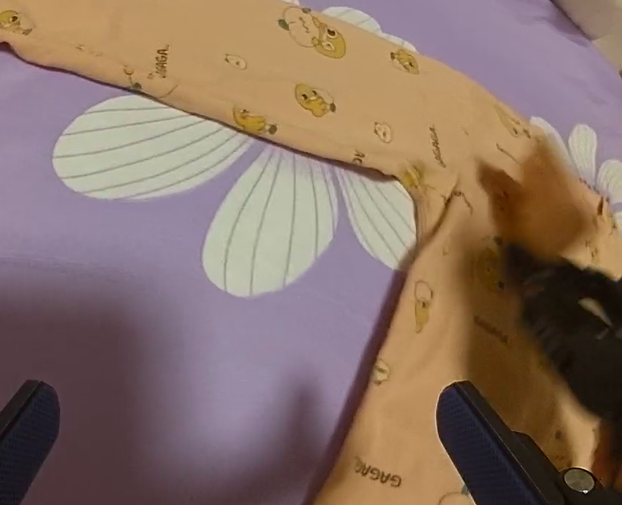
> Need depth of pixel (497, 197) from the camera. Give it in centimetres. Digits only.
29.7
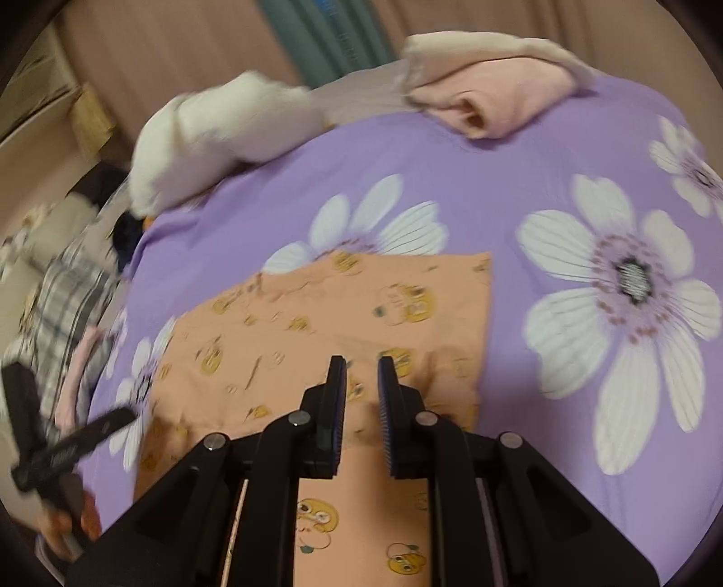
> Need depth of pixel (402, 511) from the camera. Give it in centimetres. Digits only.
12.9
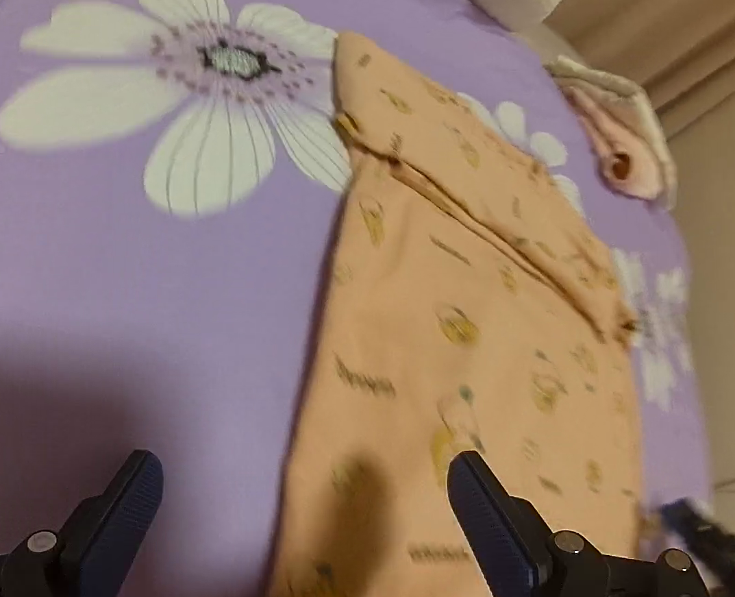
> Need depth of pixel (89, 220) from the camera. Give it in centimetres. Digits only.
12.7
